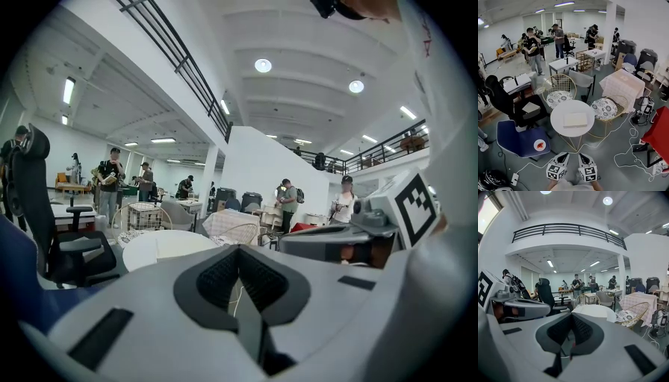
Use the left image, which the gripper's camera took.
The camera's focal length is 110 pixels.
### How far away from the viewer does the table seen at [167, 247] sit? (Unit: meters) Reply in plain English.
In camera coordinates, the table seen at [167, 247] has a depth of 0.39 m.

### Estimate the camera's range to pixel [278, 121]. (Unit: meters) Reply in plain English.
Pixel [278, 121] lies at roughly 6.00 m from the camera.

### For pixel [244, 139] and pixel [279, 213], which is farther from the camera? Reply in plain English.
Between pixel [244, 139] and pixel [279, 213], the object deeper in the scene is pixel [244, 139].

